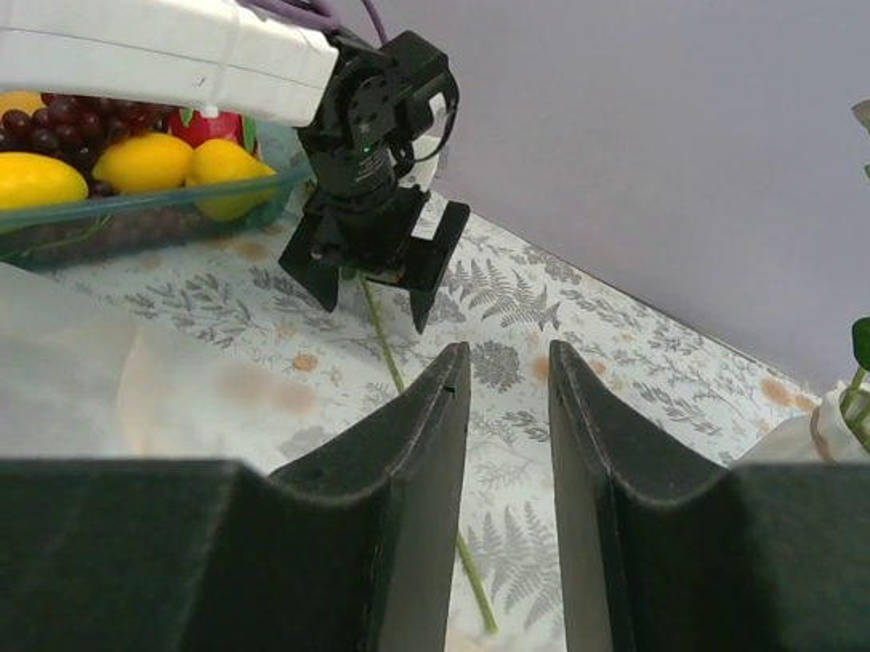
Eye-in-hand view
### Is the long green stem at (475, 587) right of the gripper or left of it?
Left

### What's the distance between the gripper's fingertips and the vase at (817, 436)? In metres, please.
0.292 metres

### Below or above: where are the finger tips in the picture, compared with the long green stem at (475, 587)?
Above

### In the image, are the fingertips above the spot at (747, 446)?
Yes

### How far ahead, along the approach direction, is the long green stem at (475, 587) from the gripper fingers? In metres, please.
0.037 metres

